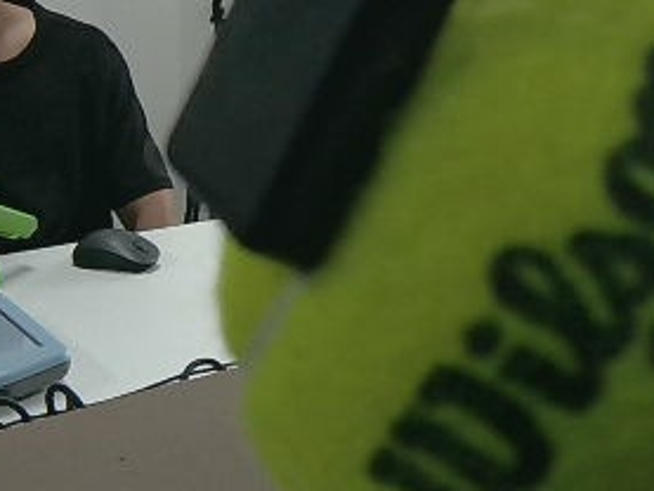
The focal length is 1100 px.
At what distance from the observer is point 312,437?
12.2 cm

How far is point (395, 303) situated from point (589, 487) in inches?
1.09

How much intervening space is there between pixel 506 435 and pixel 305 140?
3.7 centimetres

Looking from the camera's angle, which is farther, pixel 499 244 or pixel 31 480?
pixel 31 480

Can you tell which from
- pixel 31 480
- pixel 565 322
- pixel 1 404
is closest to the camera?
pixel 565 322

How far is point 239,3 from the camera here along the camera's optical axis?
0.392 ft

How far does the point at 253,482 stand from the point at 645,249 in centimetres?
53.0

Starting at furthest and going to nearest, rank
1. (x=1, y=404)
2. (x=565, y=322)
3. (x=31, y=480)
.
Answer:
(x=1, y=404) > (x=31, y=480) > (x=565, y=322)

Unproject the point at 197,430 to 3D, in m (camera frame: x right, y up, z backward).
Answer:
(-0.079, -0.113, -0.679)

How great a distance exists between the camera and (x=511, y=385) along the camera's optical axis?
111 mm

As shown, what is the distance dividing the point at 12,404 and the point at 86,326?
0.757 feet

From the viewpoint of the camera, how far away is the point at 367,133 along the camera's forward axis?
11.8 cm

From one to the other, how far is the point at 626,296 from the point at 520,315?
11mm

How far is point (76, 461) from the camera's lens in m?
0.641

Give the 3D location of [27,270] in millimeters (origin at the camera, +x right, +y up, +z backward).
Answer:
(-351, -29, -1313)

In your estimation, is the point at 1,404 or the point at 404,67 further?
the point at 1,404

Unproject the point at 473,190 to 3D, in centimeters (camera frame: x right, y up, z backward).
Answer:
(1.6, 0.6, -11.6)

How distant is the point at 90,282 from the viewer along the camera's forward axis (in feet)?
4.155

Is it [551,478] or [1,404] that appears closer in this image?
[551,478]

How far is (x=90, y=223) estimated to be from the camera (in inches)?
61.04

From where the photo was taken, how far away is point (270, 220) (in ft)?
0.373

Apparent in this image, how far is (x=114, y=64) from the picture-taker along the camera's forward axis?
1588 mm
